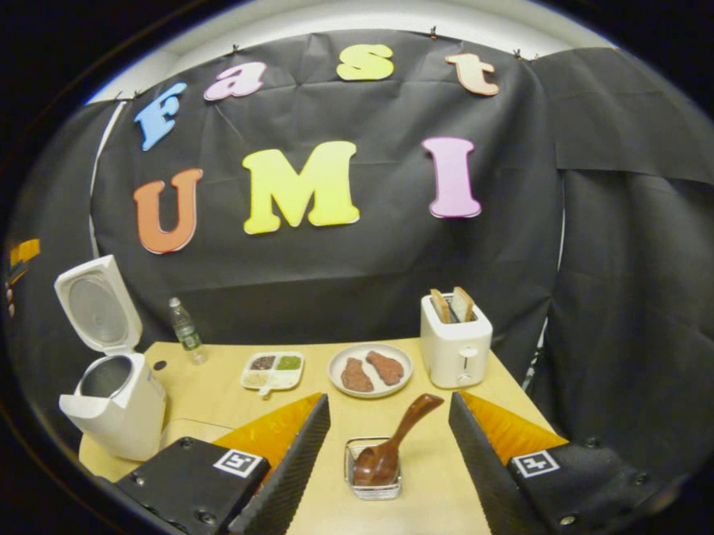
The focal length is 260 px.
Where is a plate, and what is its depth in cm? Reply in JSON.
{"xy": [356, 350], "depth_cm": 67.1}
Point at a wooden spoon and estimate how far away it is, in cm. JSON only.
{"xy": [377, 458], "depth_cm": 28.1}
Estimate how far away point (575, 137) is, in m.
0.568
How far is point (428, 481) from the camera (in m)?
0.312
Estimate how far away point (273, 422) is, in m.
0.098
